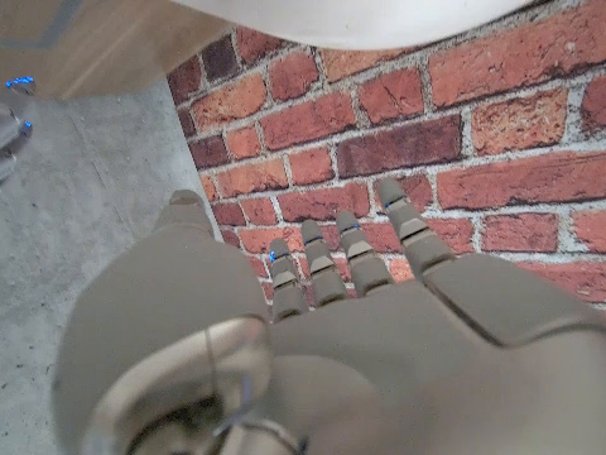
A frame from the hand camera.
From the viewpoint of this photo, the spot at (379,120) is 42.7 cm away.
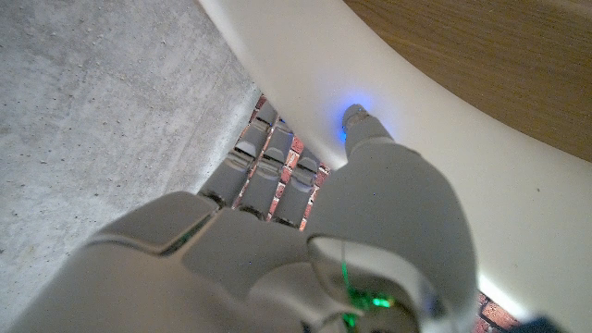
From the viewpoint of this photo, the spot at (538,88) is 26.0 cm away.
